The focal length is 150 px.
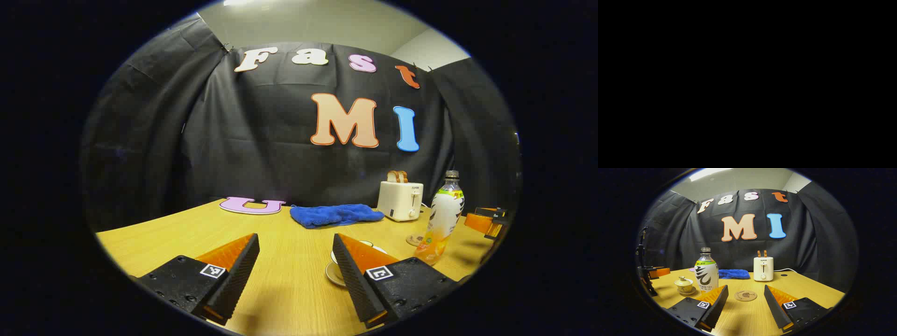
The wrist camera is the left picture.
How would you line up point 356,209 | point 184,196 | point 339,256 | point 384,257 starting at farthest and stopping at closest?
point 184,196 → point 356,209 → point 339,256 → point 384,257

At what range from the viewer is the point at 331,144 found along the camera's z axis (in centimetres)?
69.2

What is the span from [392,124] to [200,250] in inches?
38.08

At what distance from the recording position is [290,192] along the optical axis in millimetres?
734

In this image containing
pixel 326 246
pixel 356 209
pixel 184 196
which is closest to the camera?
pixel 326 246

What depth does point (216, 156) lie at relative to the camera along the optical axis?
0.677 meters

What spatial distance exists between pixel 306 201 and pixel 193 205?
2.011ft

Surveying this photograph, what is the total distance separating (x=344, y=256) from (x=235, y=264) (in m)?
0.084

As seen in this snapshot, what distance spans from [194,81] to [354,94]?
902 millimetres

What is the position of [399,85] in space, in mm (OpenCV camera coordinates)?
(675, -647, 672)

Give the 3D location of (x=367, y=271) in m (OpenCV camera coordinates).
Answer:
(0.042, 0.070, 0.065)

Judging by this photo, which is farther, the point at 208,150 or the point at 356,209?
the point at 208,150

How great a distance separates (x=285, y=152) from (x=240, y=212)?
0.378 metres

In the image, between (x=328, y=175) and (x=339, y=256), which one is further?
(x=328, y=175)

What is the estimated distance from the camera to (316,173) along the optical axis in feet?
2.339

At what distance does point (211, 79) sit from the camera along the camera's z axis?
616mm

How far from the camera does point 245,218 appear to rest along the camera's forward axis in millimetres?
453

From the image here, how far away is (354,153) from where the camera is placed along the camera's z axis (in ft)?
2.251

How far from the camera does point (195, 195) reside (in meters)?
0.642

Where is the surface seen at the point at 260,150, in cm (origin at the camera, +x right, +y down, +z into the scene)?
(-18.9, -11.4, 71.6)

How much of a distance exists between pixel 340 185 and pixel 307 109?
45.7 centimetres

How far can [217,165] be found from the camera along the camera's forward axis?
2.246 feet

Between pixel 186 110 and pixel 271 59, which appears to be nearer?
pixel 186 110
